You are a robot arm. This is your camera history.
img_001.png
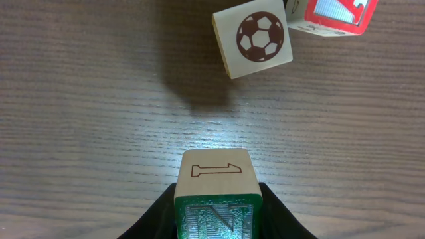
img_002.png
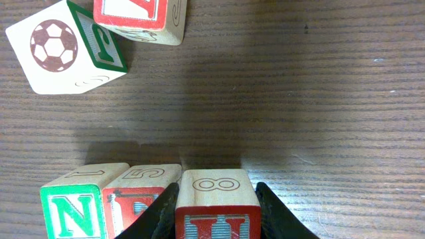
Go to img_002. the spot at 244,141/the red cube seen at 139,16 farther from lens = The spot at 244,141.
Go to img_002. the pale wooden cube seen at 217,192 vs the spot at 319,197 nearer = The pale wooden cube seen at 217,192.
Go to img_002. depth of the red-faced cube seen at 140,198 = 94 mm.
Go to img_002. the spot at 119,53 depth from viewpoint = 114 mm.
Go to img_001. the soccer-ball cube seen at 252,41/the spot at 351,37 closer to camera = The soccer-ball cube seen at 252,41.
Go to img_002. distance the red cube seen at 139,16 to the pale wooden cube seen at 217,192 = 74 mm.
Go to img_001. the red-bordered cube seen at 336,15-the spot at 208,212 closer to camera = The spot at 208,212.
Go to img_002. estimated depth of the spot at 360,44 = 106 mm.
